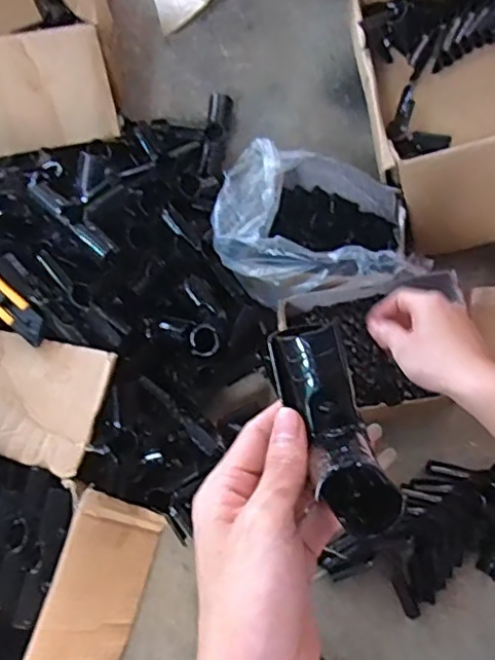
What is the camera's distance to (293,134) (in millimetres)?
899

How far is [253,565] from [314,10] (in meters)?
0.960

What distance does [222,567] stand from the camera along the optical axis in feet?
0.840

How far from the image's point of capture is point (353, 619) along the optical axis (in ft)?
2.182

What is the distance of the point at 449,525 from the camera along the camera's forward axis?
26.46 inches

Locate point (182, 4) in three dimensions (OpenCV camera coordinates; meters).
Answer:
(-0.094, -0.481, 0.962)

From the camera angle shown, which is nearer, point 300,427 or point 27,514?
point 300,427

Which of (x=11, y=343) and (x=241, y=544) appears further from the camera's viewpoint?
(x=11, y=343)

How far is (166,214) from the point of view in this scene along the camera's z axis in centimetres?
73.8

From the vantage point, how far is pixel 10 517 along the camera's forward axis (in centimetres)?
58.6

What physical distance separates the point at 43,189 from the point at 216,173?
236 millimetres

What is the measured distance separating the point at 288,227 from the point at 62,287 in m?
0.284

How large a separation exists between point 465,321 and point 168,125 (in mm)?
549

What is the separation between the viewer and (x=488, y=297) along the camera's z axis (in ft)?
2.507

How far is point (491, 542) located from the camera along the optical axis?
2.174 ft

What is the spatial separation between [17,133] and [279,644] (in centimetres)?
77.6

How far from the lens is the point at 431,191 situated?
0.740 m

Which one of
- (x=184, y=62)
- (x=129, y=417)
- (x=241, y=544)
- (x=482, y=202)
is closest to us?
(x=241, y=544)

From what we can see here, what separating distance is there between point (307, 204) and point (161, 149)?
0.219 m

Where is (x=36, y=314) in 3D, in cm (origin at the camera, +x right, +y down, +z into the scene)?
(-22.9, -1.5, 68.7)

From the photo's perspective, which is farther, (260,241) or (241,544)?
(260,241)

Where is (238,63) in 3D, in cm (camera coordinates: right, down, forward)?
(-1.1, -39.4, 94.6)

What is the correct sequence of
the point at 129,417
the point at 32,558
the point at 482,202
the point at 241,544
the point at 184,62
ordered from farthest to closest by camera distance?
the point at 184,62 → the point at 482,202 → the point at 129,417 → the point at 32,558 → the point at 241,544
